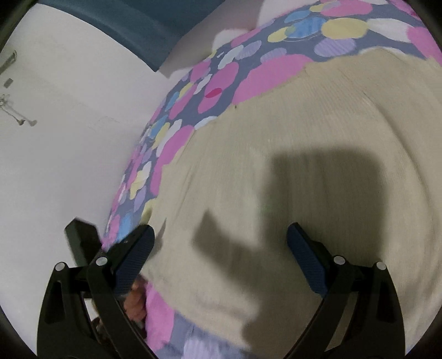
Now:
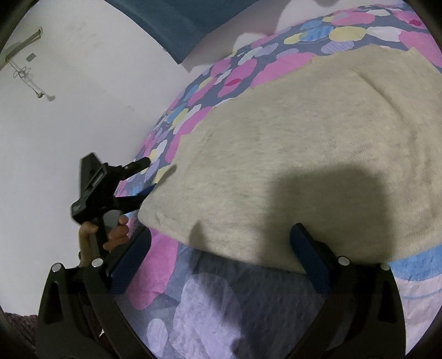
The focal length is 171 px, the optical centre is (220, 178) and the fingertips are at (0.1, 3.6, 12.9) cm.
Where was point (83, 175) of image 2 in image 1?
[72, 240]
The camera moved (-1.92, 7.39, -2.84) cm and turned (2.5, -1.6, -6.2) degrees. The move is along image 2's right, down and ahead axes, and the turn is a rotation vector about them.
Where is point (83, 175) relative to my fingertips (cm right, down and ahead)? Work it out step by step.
Same point in image 1: (72, 240)
Lens distortion: too large to triangulate
Depth by eye ≈ 22.0 cm
Right of the camera ≈ -23.1 cm
Down from the camera ≈ -0.6 cm
From the fingertips = (right, down, depth) − fingertips = (-23.1, -0.6, 22.0) − (0.1, 3.6, 12.9) = (-23.2, -4.2, 9.1) cm
Would closing now pinch that exact spot? no
